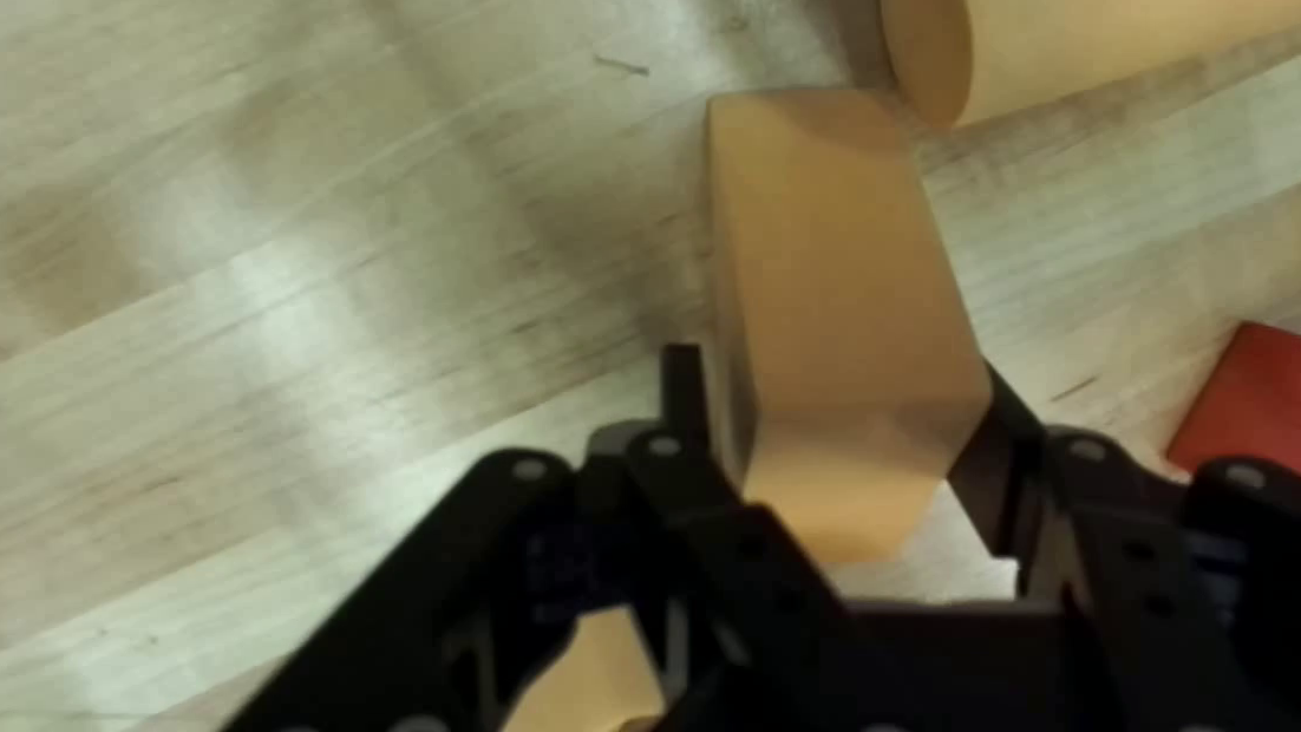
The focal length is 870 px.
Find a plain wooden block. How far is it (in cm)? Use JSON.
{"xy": [854, 373], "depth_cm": 13.0}
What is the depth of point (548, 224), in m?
0.173
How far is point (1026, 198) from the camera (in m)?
0.184
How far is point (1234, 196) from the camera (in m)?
0.189
